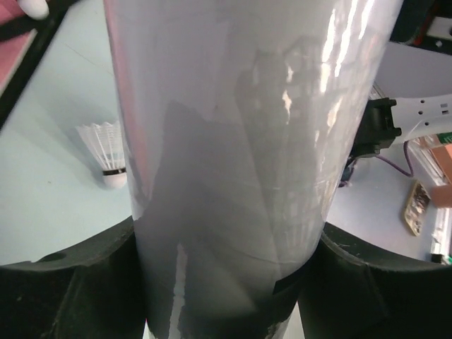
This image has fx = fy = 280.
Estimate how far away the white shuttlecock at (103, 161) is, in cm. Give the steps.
Real size: about 7.2 cm
Endpoints: (98, 124), (106, 184)
Size in the image = sqrt((106 - 98)^2 + (184 - 124)^2) = 61 px
Distance from the camera = focal length * real size / size in the image = 280 * 7.2 / 61 = 33.0 cm
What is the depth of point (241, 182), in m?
0.067
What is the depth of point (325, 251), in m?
0.084
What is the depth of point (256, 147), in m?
0.063
